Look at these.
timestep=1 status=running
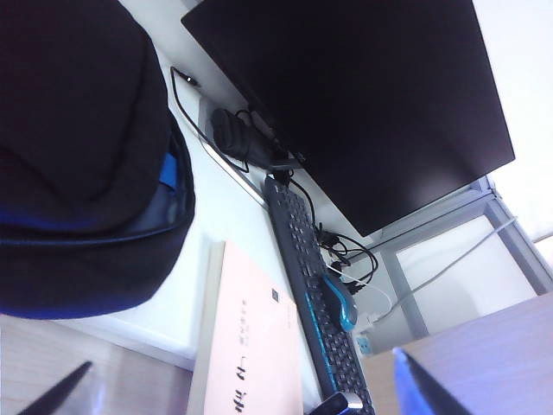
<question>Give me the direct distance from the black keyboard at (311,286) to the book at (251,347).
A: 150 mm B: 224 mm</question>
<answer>B</answer>
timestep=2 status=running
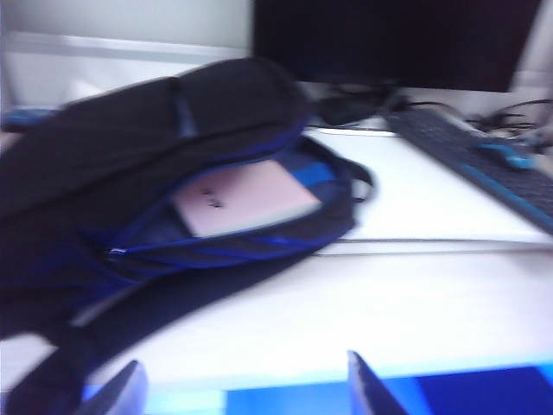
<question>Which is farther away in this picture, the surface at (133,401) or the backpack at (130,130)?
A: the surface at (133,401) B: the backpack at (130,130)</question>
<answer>B</answer>
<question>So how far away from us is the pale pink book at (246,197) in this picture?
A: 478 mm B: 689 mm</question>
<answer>A</answer>
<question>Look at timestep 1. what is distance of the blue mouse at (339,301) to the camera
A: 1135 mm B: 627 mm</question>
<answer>B</answer>
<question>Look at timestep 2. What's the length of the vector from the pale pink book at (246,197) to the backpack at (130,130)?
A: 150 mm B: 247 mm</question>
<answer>A</answer>
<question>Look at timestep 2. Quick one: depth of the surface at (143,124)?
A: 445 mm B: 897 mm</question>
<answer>A</answer>
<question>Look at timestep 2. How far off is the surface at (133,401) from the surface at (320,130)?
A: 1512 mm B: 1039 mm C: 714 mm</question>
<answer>C</answer>
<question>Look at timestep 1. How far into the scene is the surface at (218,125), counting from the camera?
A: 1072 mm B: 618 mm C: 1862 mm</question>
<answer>B</answer>
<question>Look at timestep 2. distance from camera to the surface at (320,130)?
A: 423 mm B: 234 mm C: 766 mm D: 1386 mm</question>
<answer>C</answer>
